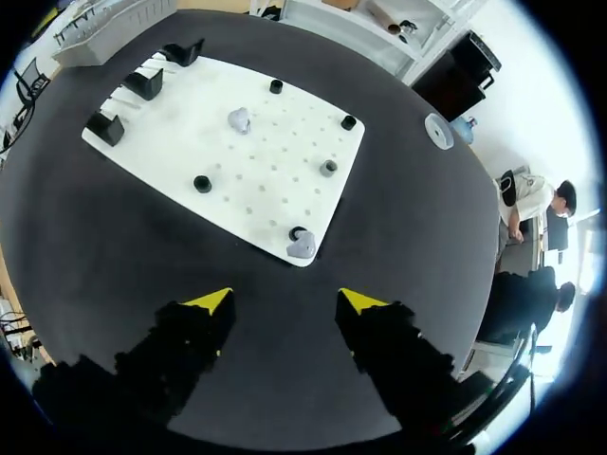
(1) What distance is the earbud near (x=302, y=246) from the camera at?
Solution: 118 millimeters.
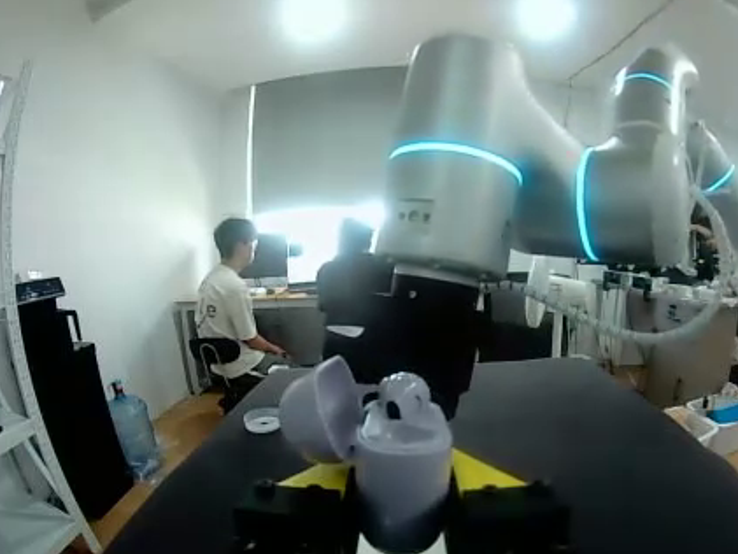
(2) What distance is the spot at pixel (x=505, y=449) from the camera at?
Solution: 389 millimeters.
